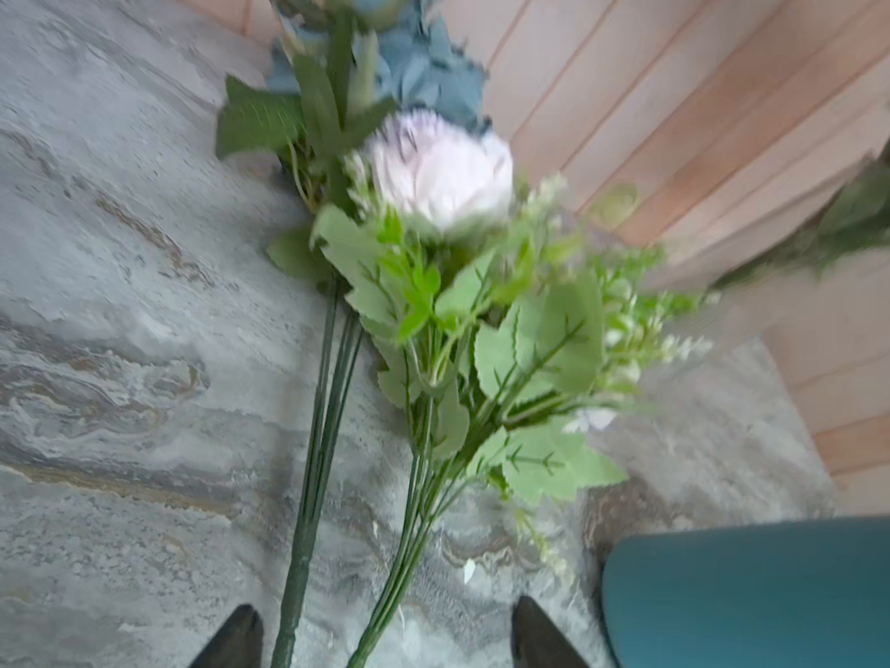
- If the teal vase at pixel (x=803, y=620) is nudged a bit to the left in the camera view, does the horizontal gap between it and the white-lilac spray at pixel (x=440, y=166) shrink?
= yes
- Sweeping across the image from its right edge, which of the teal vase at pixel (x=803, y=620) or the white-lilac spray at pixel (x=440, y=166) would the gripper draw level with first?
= the teal vase
